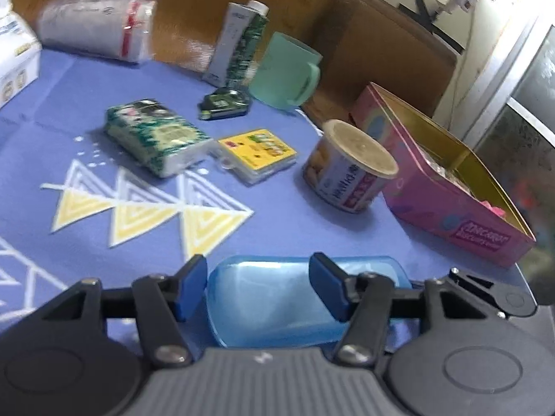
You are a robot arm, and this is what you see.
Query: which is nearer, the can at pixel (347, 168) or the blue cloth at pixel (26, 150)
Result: The blue cloth
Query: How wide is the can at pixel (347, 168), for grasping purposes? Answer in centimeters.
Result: About 7.3 centimeters
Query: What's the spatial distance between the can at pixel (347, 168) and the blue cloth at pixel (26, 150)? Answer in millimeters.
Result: About 259 millimeters
